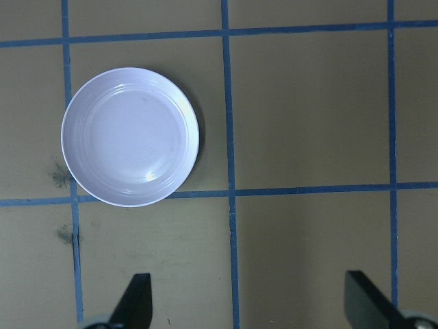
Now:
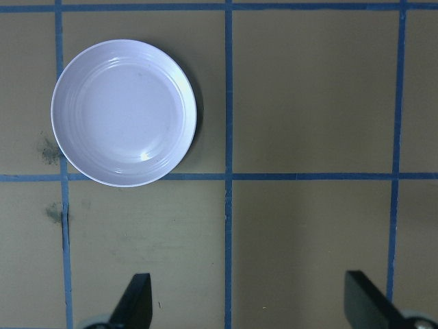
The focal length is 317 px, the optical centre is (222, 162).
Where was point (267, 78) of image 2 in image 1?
[264, 98]
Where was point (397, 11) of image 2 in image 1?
[386, 30]
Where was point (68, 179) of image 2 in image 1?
[78, 201]
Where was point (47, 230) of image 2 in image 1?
[58, 251]
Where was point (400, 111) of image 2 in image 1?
[393, 124]
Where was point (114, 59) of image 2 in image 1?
[119, 85]
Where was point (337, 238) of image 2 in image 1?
[339, 250]
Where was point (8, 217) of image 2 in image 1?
[21, 240]
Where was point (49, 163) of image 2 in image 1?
[60, 186]
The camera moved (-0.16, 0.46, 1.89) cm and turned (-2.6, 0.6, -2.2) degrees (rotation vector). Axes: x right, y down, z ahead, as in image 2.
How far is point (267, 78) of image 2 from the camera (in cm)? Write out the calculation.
Match in image 1: (264, 98)
Lens distortion: small
With the camera's turn undone = (264, 98) rotated by (2.6, -0.6, 2.2) degrees = (264, 85)
Shift in y = 85 - 78 = 7 px, too small to triangulate
Depth ≈ 44.7 cm
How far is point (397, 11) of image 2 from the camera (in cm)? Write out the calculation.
Match in image 1: (386, 30)
Lens distortion: small
With the camera's turn undone = (386, 30) rotated by (2.6, -0.6, 2.2) degrees = (390, 20)
Shift in y = 20 - 11 = 9 px, too small to triangulate
Depth ≈ 43.8 cm
